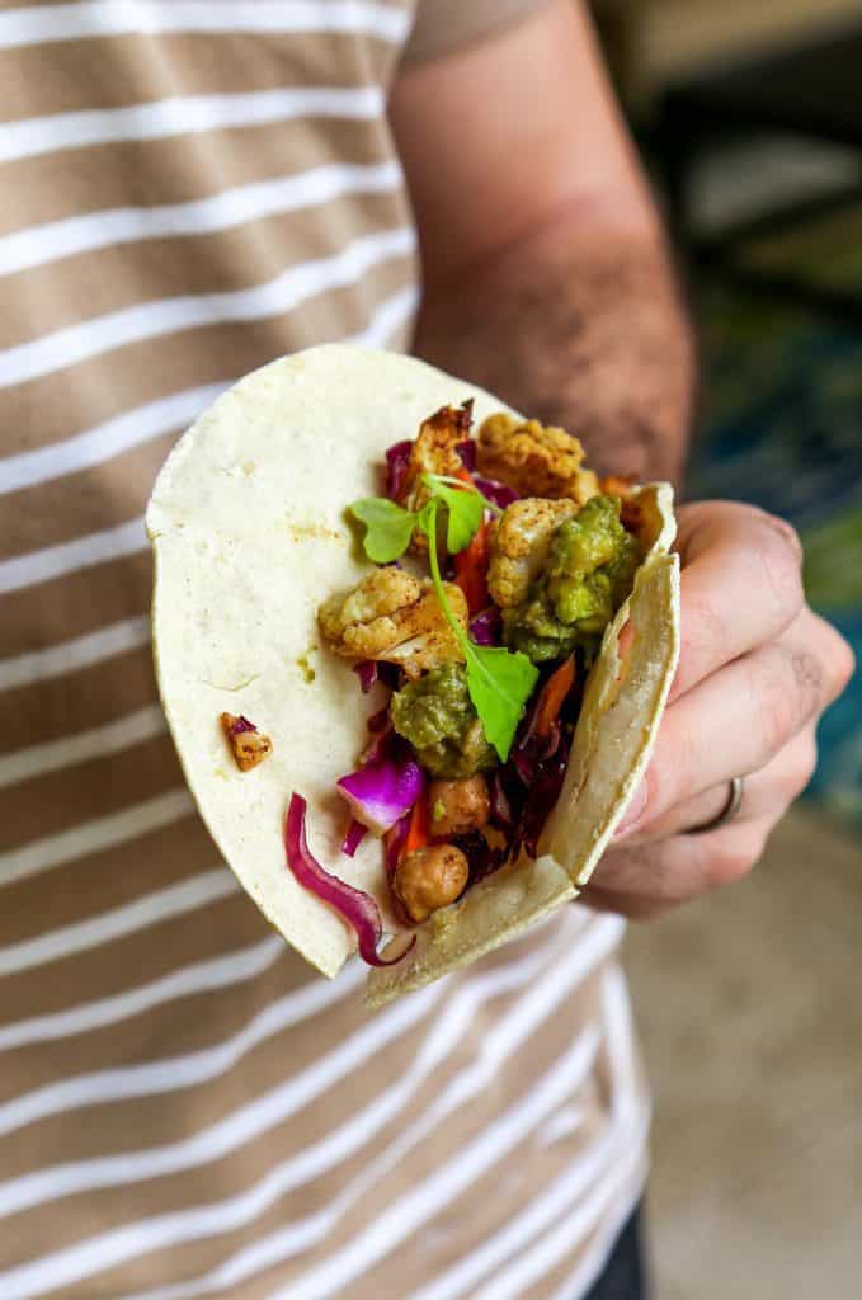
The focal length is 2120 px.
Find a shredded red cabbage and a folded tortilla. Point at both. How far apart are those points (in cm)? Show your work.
Shredded red cabbage: at (334, 888), depth ≈ 40.3 cm
Folded tortilla: at (309, 698), depth ≈ 41.4 cm
Offset across the image ≈ 3.6 cm
Depth offset = 41.4 - 40.3 = 1.1 cm
Distance = √(offset across the image² + depth offset²) = √(3.6² + 1.1²) = 3.8 cm
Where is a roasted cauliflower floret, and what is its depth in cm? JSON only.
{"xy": [394, 621], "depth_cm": 40.2}
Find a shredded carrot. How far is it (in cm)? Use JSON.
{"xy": [475, 571], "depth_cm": 42.0}
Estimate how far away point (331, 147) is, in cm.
49.8
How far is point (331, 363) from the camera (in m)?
0.43
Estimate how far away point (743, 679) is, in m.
0.42
